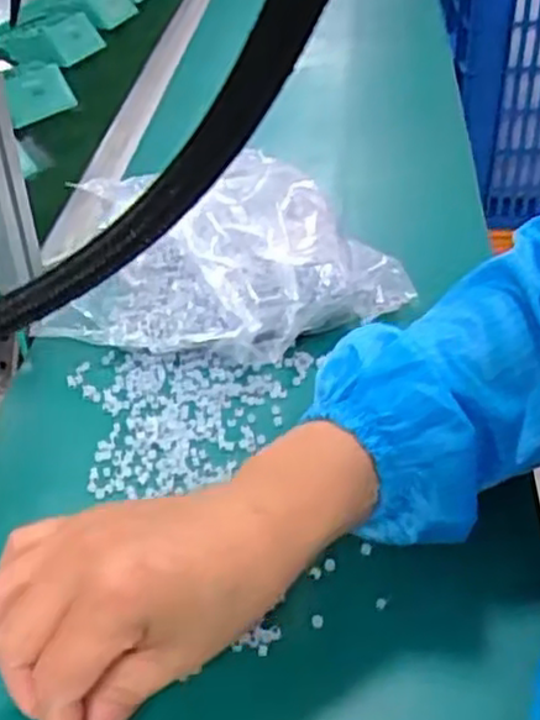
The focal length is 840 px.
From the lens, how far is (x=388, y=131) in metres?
1.38

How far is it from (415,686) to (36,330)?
0.31 meters

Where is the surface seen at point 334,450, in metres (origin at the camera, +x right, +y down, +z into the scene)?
(0.026, 0.038, 0.361)

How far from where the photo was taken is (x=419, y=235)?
1.56 metres

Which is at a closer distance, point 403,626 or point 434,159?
point 403,626

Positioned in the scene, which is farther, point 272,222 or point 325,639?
point 272,222

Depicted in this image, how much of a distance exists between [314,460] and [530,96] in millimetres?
957

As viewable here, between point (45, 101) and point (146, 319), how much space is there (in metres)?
0.39

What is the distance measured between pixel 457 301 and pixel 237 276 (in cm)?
15.6

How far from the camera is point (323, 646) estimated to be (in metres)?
0.38

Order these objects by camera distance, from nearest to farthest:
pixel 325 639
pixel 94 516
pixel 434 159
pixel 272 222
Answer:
pixel 94 516, pixel 325 639, pixel 272 222, pixel 434 159

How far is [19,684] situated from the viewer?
0.31 meters

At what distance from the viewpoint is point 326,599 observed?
1.267 feet

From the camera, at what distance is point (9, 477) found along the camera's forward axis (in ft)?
1.42

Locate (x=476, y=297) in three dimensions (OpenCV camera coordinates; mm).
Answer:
(97, -30, 412)

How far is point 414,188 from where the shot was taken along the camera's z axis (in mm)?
1493

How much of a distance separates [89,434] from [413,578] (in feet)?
0.64

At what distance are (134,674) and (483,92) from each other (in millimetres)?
1022

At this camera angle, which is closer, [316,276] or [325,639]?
[325,639]

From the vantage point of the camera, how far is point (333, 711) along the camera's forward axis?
0.36 meters

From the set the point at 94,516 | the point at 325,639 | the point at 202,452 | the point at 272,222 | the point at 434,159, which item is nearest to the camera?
the point at 94,516

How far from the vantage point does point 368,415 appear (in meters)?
0.36

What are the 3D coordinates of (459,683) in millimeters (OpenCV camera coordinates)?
(80, 140, 375)
